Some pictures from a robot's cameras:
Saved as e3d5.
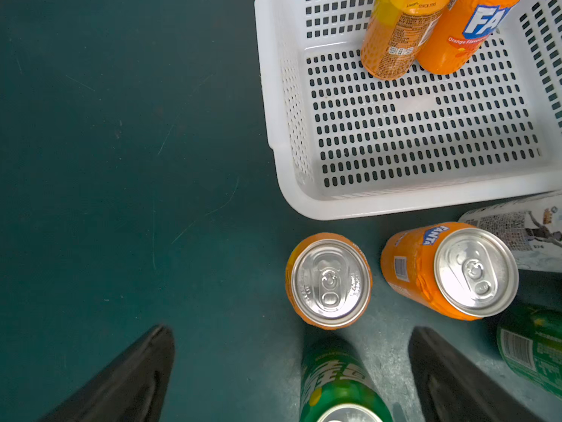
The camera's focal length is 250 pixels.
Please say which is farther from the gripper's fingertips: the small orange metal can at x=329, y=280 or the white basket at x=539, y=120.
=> white basket
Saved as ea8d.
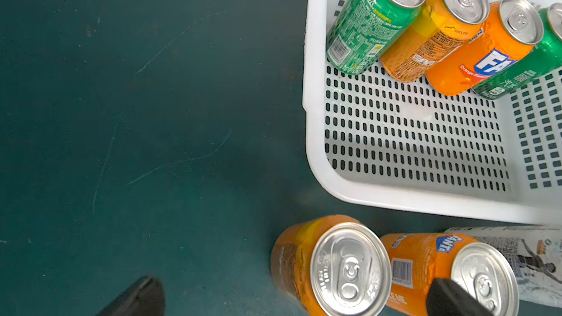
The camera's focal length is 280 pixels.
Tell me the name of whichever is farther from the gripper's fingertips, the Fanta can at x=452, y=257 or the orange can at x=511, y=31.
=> orange can
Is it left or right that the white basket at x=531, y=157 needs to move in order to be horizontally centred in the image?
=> left
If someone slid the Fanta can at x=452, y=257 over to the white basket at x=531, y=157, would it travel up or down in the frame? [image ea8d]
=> up
